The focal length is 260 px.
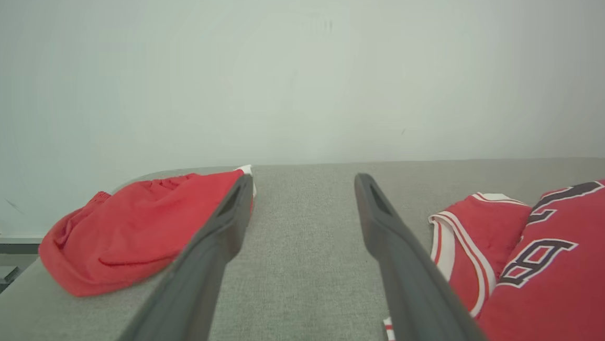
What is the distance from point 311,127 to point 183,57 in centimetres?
32.3

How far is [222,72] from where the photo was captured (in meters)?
0.558

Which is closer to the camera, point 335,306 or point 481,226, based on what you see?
point 335,306

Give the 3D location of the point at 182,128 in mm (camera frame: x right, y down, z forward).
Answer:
(-286, -100, 602)

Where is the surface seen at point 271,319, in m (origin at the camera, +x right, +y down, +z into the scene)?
(-0.026, 0.125, 0.207)

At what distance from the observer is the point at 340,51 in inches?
21.72

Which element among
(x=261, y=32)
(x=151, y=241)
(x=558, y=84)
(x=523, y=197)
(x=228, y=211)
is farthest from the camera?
(x=558, y=84)

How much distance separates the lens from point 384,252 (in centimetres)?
7.9

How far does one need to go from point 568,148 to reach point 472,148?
0.954 ft

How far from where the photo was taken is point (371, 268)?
246 millimetres

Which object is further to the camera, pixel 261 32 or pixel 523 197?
pixel 261 32

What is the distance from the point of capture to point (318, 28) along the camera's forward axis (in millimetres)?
532

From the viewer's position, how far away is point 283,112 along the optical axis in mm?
599

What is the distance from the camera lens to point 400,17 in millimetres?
531

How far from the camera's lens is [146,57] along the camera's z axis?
1.766 ft

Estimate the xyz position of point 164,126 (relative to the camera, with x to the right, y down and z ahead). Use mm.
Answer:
(-327, -106, 597)

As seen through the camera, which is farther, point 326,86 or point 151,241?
point 326,86

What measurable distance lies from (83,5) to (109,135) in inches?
10.87

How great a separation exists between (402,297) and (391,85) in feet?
1.956

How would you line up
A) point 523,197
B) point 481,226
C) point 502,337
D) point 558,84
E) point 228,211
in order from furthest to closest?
1. point 558,84
2. point 523,197
3. point 481,226
4. point 502,337
5. point 228,211

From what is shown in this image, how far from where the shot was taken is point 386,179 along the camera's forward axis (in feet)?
1.344

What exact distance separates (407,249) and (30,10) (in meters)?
0.813

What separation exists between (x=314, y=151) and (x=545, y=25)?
59.8cm
